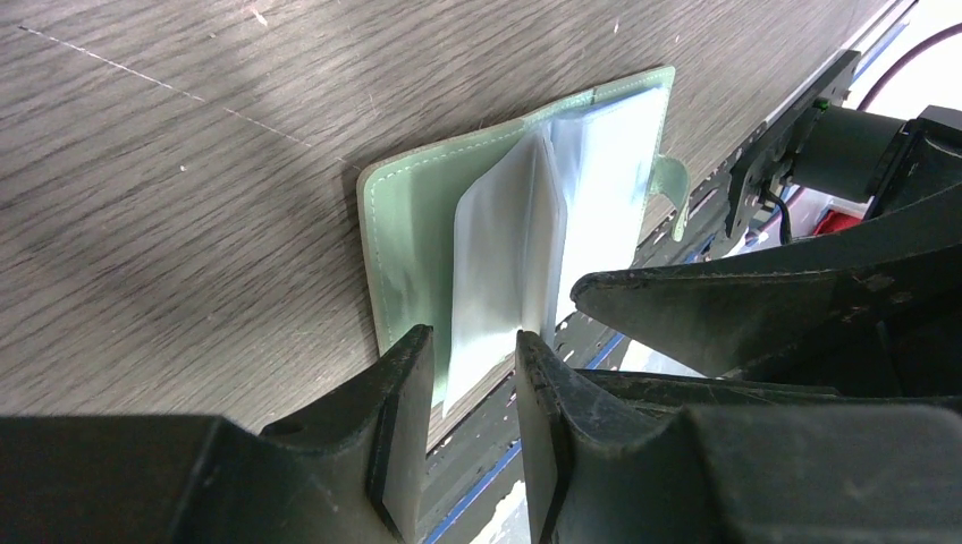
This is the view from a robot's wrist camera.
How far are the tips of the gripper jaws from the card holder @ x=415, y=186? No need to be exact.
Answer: about 5cm
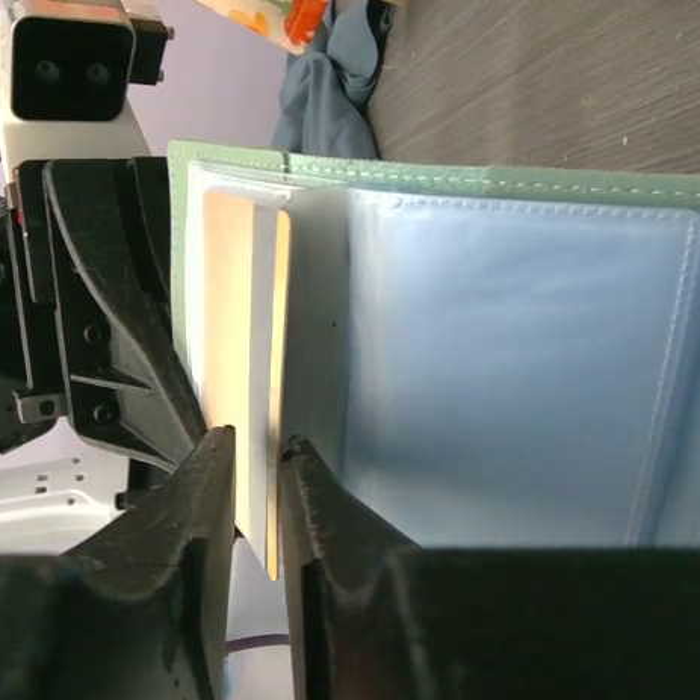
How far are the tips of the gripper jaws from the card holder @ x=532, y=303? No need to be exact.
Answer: about 7cm
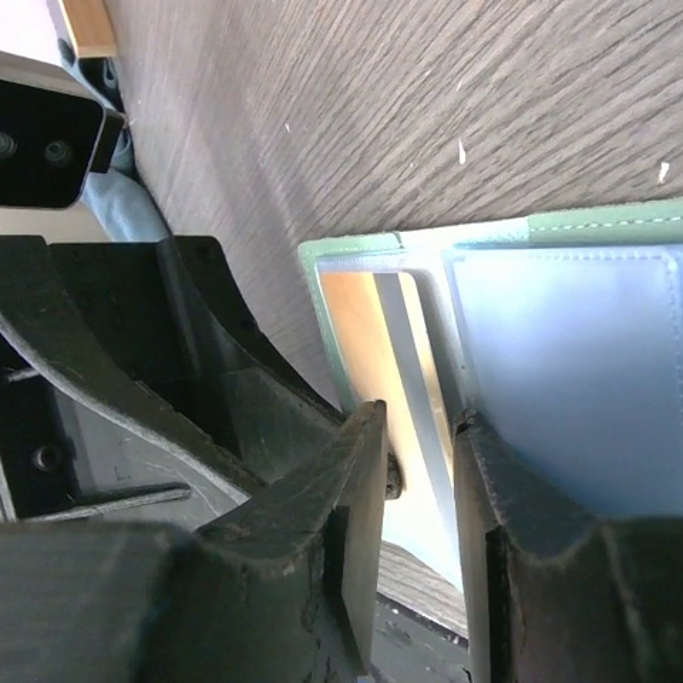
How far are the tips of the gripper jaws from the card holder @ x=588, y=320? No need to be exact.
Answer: about 6cm
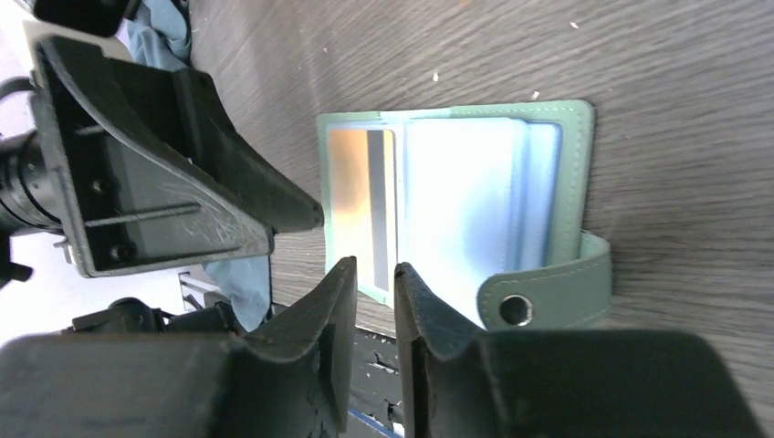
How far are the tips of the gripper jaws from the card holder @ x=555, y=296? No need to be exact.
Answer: about 7cm
